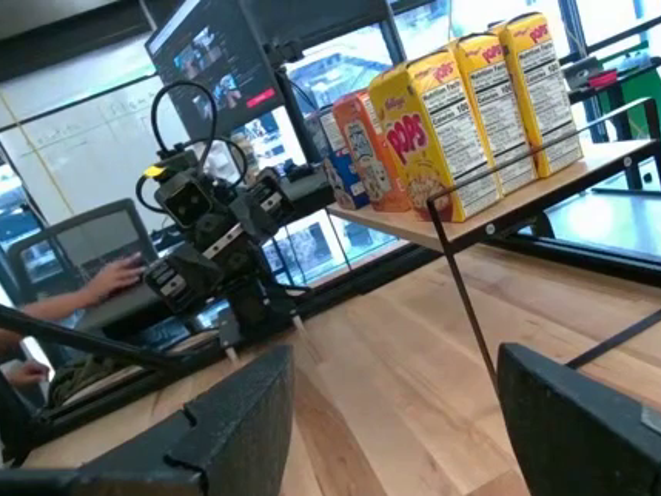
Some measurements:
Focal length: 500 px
Prompt: Give the up/down error between the gripper's forward axis and the yellow cereal box @ (418, 97), measured in the wrist camera view. (Unit: cm) Count up as positive.
Response: 5.1

Prompt: Align with the yellow cereal box @ (418, 97): left or right?
Response: right

Prompt: If the gripper moves 20 centimetres in the direction it points, is it still short of the yellow cereal box @ (418, 97), or not?
Response: Yes

